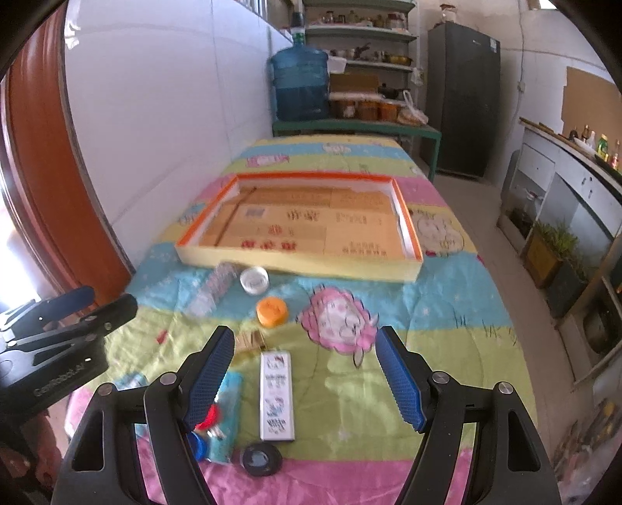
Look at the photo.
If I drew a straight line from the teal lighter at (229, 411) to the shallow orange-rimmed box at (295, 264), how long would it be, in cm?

16.4 centimetres

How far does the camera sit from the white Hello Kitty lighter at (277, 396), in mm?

167 millimetres

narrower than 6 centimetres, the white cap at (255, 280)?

yes

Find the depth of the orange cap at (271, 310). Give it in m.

0.226 metres

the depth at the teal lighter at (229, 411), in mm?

156 millimetres

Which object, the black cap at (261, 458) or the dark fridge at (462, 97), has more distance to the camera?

the dark fridge

